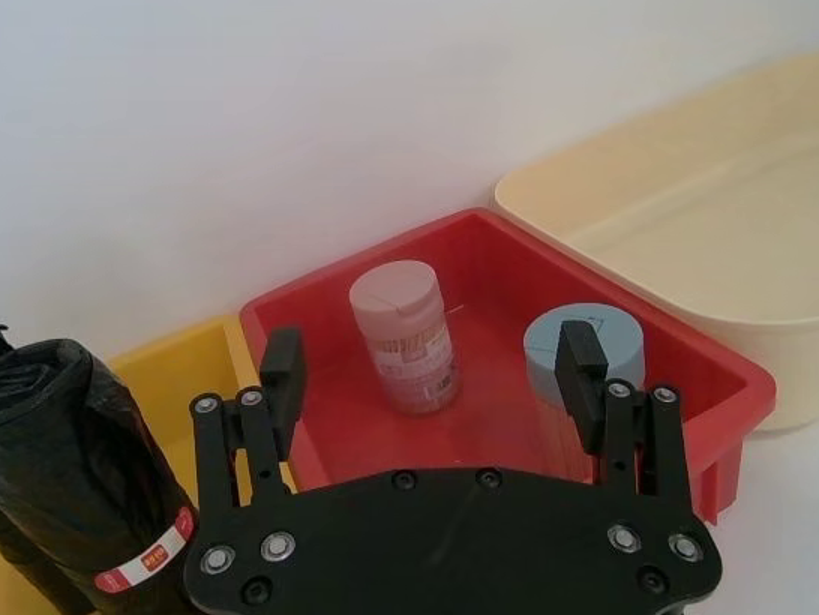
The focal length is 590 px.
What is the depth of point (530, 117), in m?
0.446
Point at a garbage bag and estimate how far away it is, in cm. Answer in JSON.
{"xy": [44, 429], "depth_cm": 16.4}
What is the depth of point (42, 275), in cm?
32.8
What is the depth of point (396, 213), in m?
0.426
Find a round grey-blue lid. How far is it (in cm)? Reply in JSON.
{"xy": [617, 329], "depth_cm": 25.5}
